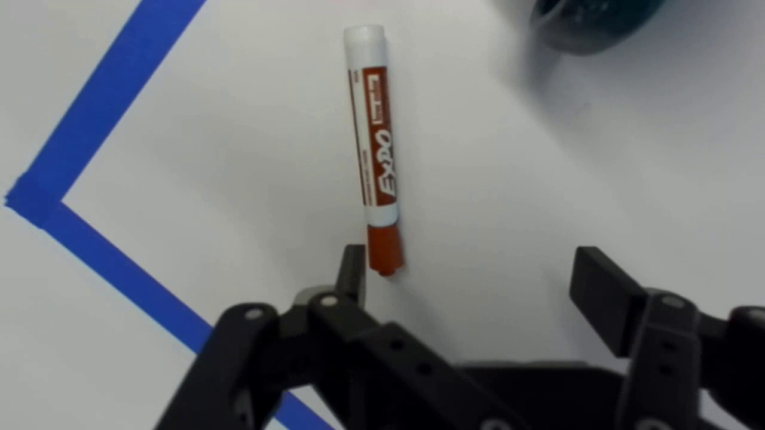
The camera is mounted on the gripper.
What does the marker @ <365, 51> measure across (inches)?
Roughly 0.7 in.
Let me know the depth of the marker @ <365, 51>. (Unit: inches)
Roughly 7.7 in.
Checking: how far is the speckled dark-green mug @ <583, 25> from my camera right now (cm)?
Roughly 14.0 cm.
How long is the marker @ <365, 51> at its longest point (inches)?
Roughly 4.7 in.
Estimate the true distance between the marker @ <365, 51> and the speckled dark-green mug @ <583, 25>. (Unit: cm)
Roughly 9.2 cm.
